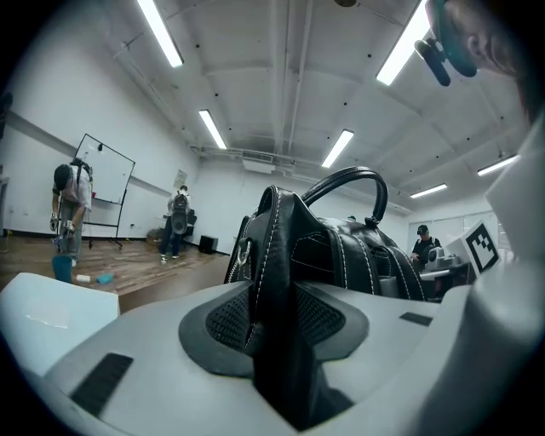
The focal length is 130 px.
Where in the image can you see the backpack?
[341,255]

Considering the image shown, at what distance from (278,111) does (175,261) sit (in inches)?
151.16

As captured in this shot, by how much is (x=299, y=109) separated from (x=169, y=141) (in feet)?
11.226

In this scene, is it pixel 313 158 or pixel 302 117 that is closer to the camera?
pixel 302 117

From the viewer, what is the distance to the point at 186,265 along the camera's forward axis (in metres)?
2.275

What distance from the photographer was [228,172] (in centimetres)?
423.1

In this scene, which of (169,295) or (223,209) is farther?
(223,209)

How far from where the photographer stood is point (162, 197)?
2.945 metres

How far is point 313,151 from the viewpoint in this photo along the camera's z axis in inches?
140.22

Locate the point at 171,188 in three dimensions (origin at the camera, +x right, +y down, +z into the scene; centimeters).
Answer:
(-305.0, -85.8, 320.3)

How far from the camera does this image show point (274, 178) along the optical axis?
13.932 feet

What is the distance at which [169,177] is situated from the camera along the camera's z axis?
118.31 inches

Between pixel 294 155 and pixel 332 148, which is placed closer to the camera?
pixel 332 148

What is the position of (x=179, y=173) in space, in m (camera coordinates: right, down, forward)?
(-2.931, -1.368, 3.350)

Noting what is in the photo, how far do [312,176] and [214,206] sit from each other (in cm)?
337.7

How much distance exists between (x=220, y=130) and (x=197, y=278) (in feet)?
12.822

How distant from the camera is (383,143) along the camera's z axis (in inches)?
96.96

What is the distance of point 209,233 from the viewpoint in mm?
3882
